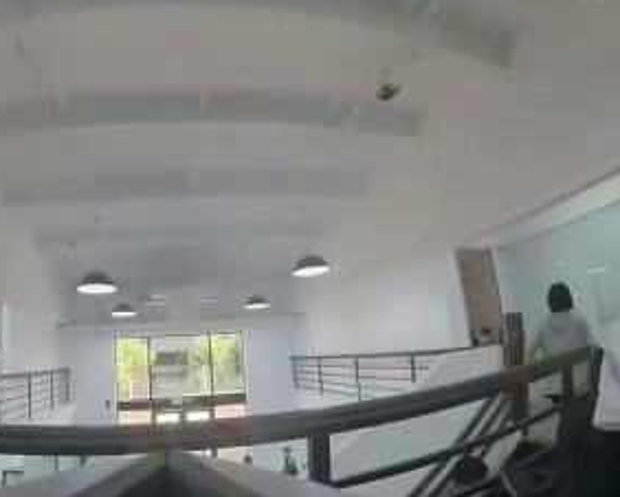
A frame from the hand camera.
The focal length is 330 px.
How far off is point (218, 232) from whoever took this picture?
20.0 feet.

Work out how far point (286, 67) is from the camera's viewpoint.
10.8 feet.

Determine whether point (225, 194) is located at a distance greater than 7.1 feet from the camera. Answer yes or no.
Yes.

